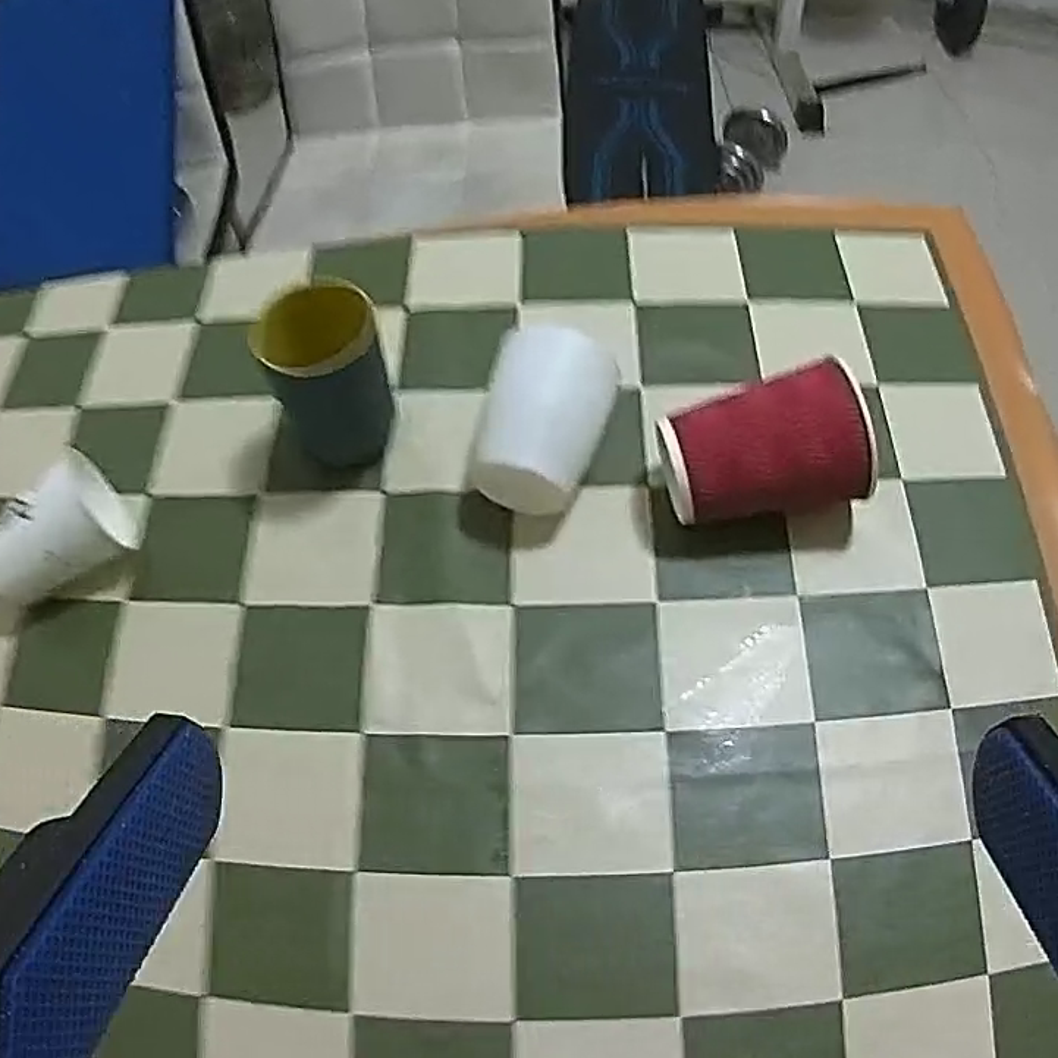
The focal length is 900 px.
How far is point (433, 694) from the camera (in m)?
0.463
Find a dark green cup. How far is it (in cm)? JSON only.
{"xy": [326, 373], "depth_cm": 46.0}
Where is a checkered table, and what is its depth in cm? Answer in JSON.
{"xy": [605, 862], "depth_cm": 41.4}
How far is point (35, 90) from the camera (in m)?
0.945
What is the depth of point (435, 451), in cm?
55.0
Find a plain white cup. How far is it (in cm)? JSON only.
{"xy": [542, 417], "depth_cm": 48.7}
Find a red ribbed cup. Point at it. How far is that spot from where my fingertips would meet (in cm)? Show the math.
Where the fingertips would meet: pixel (599, 709), depth ≈ 12.9 cm
Red ribbed cup: pixel (769, 439), depth ≈ 47.2 cm
Forward = object depth - fingertip depth = 47.2 - 12.9 = 34.3 cm
Right of the fingertips ≈ 9.3 cm
Down from the fingertips ≈ -4.8 cm
Straight-line distance = √(forward² + right² + down²) = √(34.3² + 9.3² + (-4.8)²) = 35.9 cm
